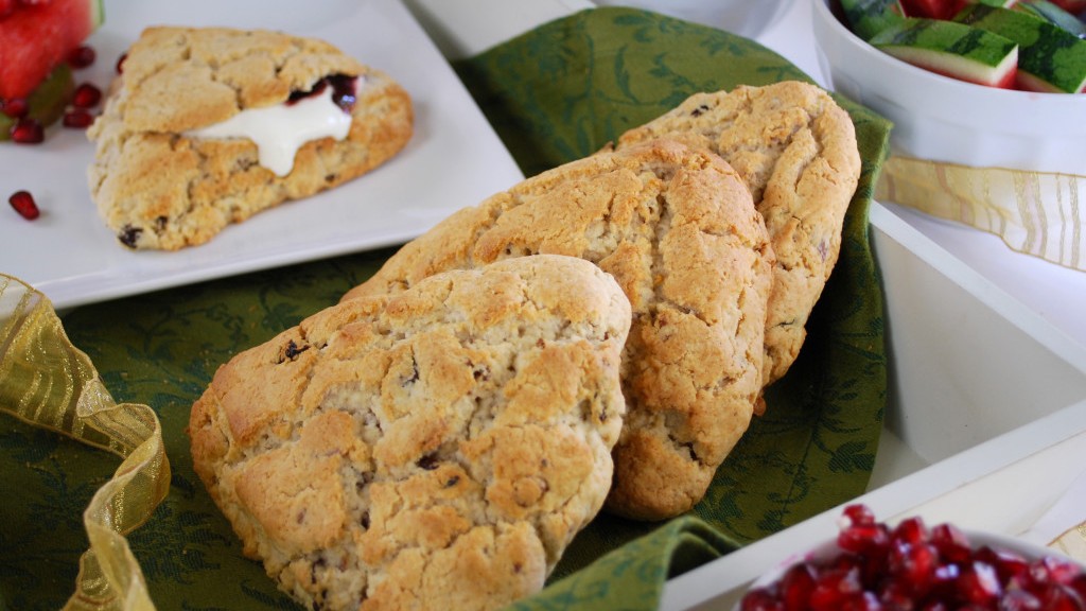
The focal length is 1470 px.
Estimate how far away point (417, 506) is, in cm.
32.8
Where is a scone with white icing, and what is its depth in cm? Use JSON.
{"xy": [233, 129], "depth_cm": 46.6}
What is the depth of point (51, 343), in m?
0.38
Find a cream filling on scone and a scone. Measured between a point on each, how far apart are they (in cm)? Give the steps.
Cream filling on scone: at (284, 128), depth ≈ 47.0 cm
Scone: at (667, 291), depth ≈ 35.9 cm
Offset in the image plane ≈ 12.4 cm
Depth offset = 47.0 - 35.9 = 11.1 cm
Distance = √(offset in the image plane² + depth offset²) = √(12.4² + 11.1²) = 16.6 cm
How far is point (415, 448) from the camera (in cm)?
33.2
